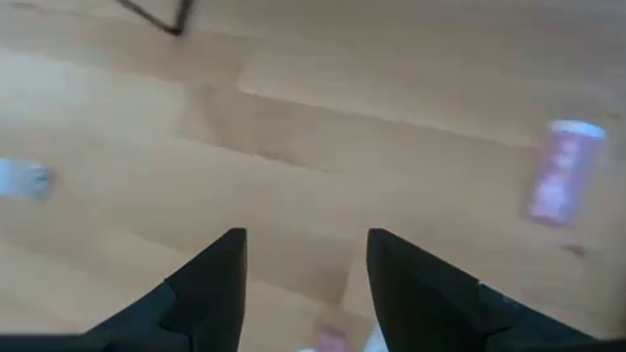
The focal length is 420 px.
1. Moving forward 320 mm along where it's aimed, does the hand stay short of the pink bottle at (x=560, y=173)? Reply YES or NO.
NO
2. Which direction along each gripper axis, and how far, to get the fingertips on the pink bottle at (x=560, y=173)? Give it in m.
0.169 to the right, 0.037 down, 0.145 forward
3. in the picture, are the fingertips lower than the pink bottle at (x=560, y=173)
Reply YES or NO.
YES
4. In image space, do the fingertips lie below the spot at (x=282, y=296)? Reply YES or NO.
NO
